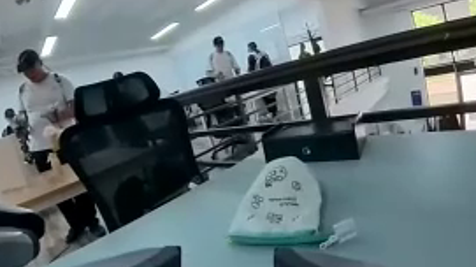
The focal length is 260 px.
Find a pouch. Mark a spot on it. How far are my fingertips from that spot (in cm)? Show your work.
Where the fingertips would meet: at (205, 239), depth ≈ 10.7 cm
Pouch: at (278, 199), depth ≈ 43.6 cm
Ahead = object depth − fingertip depth = 43.6 − 10.7 = 32.9 cm
Right of the fingertips ≈ 10.3 cm
Down from the fingertips ≈ 9.2 cm
Straight-line distance = √(ahead² + right² + down²) = √(32.9² + 10.3² + 9.2²) = 35.7 cm
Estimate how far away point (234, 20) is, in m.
5.713
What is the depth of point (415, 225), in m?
0.302
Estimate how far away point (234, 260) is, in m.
0.358
